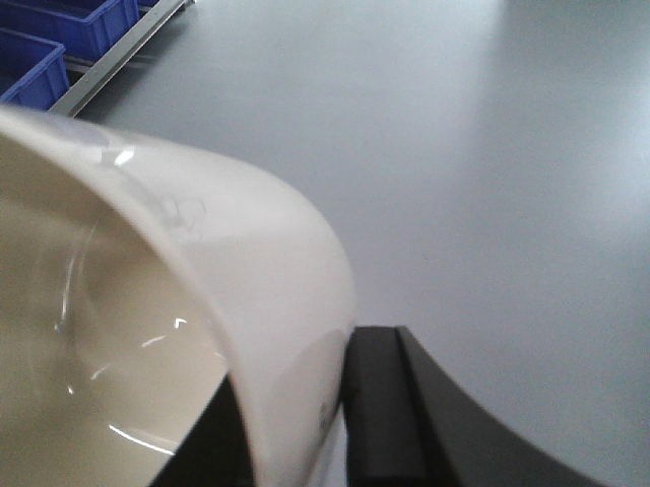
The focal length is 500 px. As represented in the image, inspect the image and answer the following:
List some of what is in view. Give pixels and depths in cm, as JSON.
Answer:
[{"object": "white bin", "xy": [244, 245], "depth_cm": 9.1}]

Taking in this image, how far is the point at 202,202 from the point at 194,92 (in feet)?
6.70

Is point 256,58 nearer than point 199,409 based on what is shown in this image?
No

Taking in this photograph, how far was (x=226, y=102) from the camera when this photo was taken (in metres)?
1.94

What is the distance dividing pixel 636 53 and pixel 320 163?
1.28 metres

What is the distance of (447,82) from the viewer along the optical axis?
74.59 inches

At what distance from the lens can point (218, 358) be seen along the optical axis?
16.4 centimetres

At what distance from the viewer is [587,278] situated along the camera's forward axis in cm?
129.4

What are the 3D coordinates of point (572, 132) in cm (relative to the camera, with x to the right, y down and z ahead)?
(79.7, -30.4, 165.5)

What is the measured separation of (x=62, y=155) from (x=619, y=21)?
96.85 inches

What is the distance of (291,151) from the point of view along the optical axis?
1722mm

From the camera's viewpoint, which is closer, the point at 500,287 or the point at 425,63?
the point at 500,287

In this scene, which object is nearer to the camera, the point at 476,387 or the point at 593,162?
the point at 476,387

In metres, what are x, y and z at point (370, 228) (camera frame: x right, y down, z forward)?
(0.127, 0.009, 1.468)

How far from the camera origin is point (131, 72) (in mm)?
2137

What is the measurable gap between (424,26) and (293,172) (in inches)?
39.50

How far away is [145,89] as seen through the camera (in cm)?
204.9

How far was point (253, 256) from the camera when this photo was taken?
91mm
